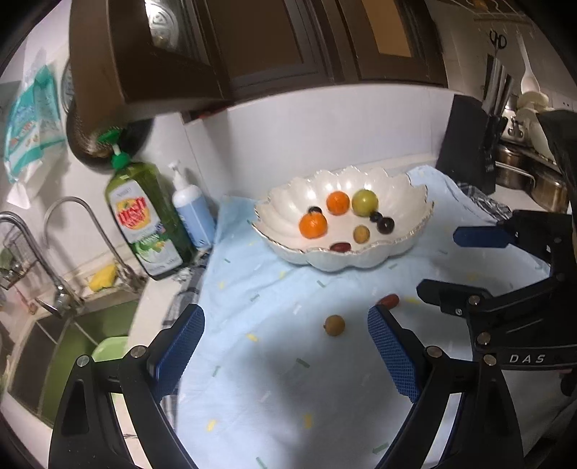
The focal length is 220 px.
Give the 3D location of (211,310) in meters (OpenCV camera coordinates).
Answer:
(-0.102, 0.089, 0.284)

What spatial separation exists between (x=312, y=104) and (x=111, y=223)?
0.526 metres

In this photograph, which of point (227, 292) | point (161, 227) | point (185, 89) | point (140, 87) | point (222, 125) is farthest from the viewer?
point (222, 125)

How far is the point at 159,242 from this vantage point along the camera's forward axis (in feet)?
1.139

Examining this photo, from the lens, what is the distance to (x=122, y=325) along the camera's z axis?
409mm

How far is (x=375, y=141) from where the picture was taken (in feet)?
1.452

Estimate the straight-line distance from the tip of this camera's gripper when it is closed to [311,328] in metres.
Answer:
0.121

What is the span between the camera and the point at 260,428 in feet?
0.488

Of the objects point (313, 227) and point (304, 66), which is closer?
point (313, 227)

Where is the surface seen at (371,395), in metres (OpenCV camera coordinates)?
(0.077, 0.135, 0.155)

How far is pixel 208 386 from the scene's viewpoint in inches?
7.50

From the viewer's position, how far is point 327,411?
0.154 metres

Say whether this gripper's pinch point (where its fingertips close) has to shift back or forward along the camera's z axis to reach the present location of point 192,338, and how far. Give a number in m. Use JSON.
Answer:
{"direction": "back", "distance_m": 0.037}

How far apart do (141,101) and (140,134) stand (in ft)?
0.929

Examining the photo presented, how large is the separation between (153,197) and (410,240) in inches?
15.15

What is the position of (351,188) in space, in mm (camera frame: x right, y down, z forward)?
(134, -115, 425)

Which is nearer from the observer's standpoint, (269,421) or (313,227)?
(269,421)

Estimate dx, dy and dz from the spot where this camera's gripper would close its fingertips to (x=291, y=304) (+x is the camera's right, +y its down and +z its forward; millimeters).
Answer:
(7, 38, 136)

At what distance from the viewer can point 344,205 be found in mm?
386

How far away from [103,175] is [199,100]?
0.301 metres

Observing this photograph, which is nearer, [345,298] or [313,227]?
[345,298]

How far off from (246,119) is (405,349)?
0.430 m

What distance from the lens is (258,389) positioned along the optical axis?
0.184 m

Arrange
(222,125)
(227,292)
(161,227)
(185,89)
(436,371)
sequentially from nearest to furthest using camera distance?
(436,371), (185,89), (227,292), (161,227), (222,125)

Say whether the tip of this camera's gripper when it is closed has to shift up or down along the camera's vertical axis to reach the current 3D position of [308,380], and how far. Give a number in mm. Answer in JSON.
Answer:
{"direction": "down", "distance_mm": 95}

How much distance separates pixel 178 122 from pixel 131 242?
24.3 centimetres

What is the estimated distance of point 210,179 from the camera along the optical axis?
1.379 feet
